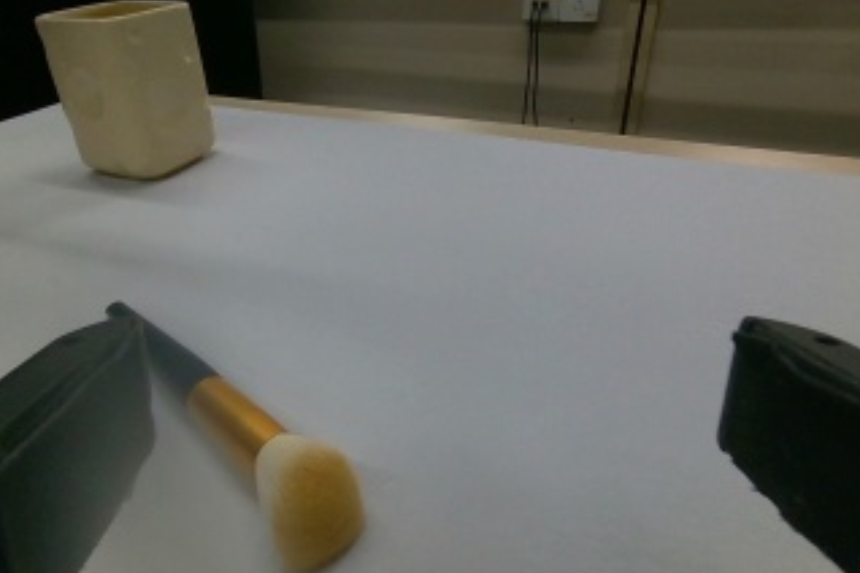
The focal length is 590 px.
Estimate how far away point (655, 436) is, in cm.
19.4
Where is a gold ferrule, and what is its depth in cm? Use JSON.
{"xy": [239, 425], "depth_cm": 18.6}
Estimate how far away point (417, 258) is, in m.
0.30
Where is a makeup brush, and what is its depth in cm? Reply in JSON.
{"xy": [298, 468], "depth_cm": 15.9}
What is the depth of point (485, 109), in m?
1.52
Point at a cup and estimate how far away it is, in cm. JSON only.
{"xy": [120, 47], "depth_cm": 36.6}
